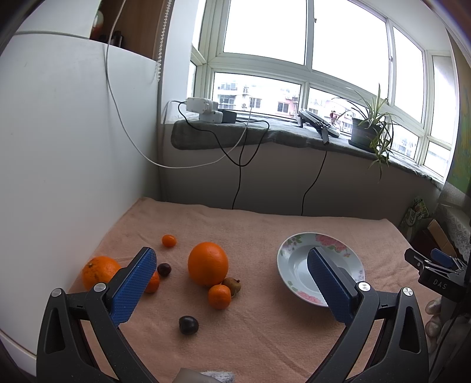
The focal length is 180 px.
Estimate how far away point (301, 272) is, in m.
0.292
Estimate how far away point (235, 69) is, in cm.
102.2
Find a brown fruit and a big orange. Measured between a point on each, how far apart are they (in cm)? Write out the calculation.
Brown fruit: pixel (234, 285), depth ≈ 25.0 cm
Big orange: pixel (208, 264), depth ≈ 24.6 cm
Gap in the image plane ≈ 5.3 cm
Depth gap = 25.0 − 24.6 = 0.4 cm
Total distance = √(gap in the image plane² + depth gap²) = √(5.3² + 0.4²) = 5.3 cm
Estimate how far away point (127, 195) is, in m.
0.394
